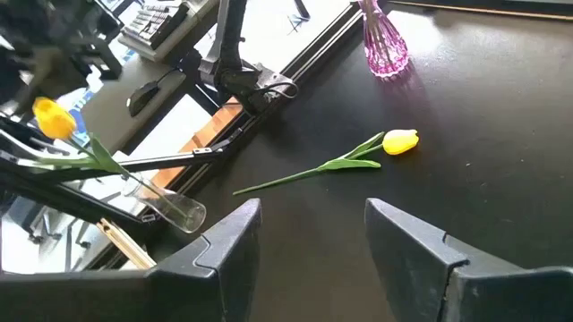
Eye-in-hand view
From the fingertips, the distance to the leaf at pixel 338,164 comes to 352 millimeters.
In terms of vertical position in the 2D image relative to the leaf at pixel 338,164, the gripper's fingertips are further down.
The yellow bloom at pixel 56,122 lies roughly 349 millimeters from the fingertips.
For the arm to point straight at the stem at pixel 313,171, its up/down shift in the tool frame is 127 millimeters down.
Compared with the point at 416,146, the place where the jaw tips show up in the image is lower.
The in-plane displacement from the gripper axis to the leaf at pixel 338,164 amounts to 62 millimeters right and 108 millimeters down.
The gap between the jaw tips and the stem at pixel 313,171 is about 370 millimeters.
